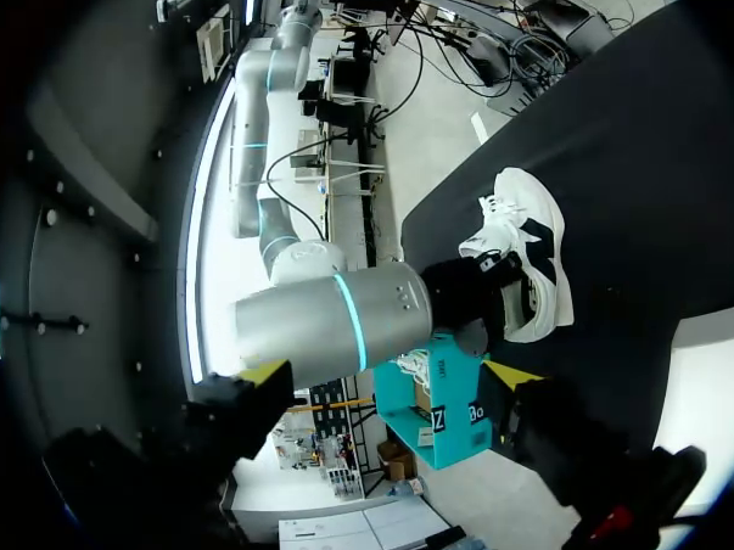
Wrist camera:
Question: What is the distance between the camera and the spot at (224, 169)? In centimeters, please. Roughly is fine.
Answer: About 315 cm

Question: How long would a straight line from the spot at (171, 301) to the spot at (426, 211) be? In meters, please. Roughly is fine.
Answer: About 3.24 m

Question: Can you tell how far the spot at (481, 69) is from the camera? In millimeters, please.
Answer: About 789 mm

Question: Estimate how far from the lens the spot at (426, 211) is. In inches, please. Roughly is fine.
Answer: About 29 in

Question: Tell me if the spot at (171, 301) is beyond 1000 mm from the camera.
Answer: Yes

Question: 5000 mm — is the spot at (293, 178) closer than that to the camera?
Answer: Yes

